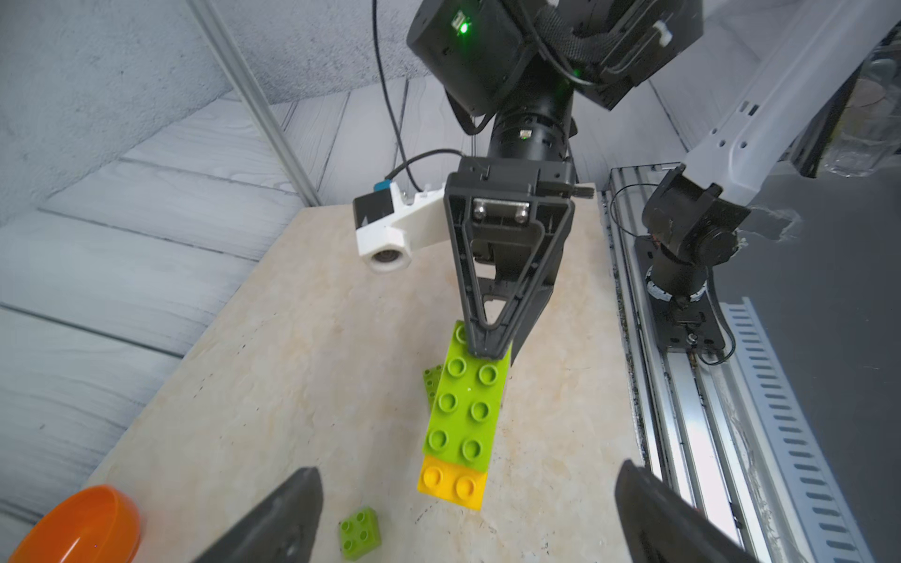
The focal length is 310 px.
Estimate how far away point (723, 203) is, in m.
0.305
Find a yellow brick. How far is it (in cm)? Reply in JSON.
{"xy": [454, 482], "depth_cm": 14.7}
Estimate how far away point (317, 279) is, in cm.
58.8
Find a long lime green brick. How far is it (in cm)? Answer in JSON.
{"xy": [464, 415], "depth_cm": 15.2}
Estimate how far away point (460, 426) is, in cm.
15.0
